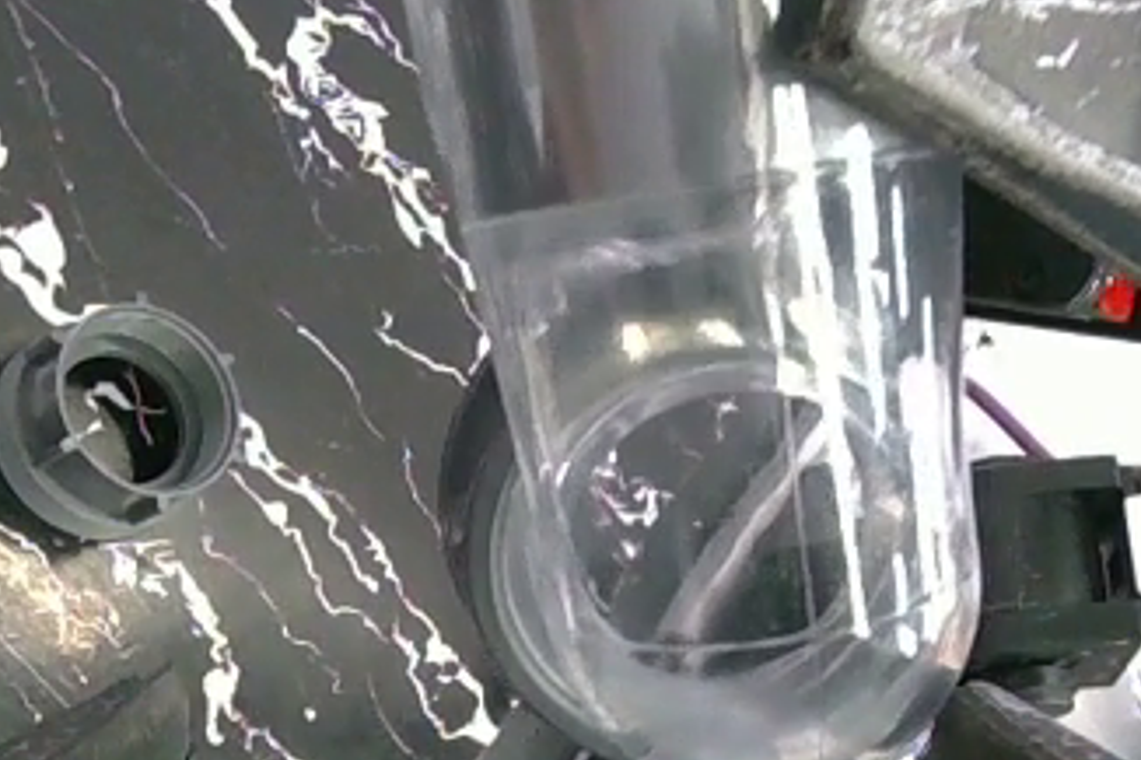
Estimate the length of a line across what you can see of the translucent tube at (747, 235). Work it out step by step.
Actual size ≈ 4.4 cm
Opposite edges: (466, 242), (959, 230)
Size in pixels = √((959 − 466)² + (242 − 230)²) = 493 px
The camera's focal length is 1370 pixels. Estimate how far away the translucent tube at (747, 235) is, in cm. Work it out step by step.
Distance = focal length × actual size / size in pixels = 1370 × 4.4 / 493 = 12.2 cm
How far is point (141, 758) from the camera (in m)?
0.136
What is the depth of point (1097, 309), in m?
0.173
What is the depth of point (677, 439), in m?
0.118
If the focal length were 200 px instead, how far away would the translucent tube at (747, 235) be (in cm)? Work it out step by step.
Distance = focal length × actual size / size in pixels = 200 × 4.4 / 493 = 1.8 cm
